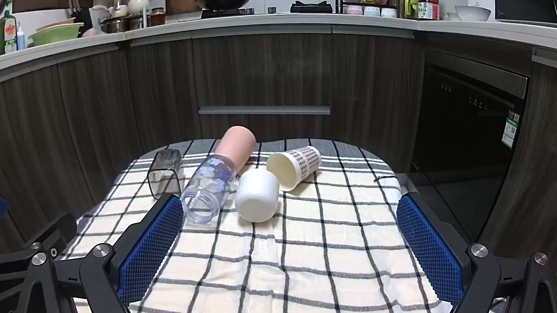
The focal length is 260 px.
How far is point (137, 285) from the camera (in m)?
0.063
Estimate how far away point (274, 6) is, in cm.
147.8
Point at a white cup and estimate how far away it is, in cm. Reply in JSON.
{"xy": [257, 196], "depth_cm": 35.9}
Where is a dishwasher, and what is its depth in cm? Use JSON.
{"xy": [467, 135], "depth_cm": 66.1}
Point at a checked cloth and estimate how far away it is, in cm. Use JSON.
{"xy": [307, 274], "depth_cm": 28.4}
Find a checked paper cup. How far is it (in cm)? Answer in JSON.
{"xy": [294, 168], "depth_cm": 43.4}
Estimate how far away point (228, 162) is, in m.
0.449
